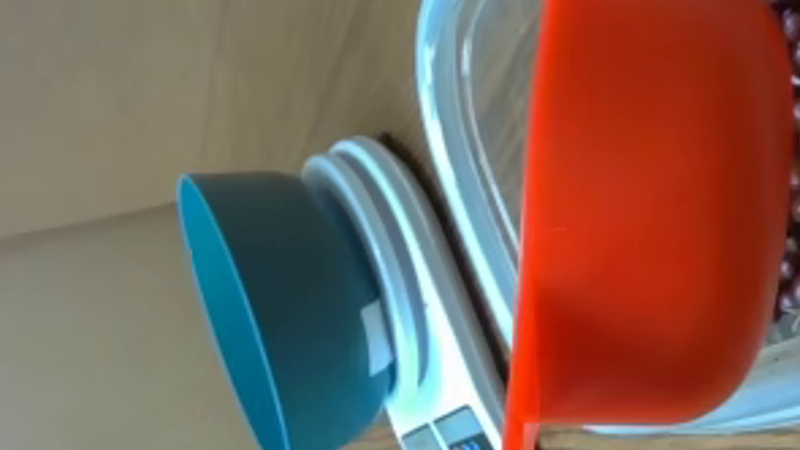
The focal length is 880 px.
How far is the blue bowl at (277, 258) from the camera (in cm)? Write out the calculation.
Real size ≈ 13.8 cm
Opposite edges: (250, 175), (340, 445)
Size in the image = sqrt((340 - 250)^2 + (445 - 175)^2) = 285 px
Distance from the camera = focal length * real size / size in the image = 880 * 13.8 / 285 = 42.6 cm
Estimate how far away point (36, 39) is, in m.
0.677
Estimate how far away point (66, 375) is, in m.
1.095
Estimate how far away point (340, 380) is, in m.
0.413
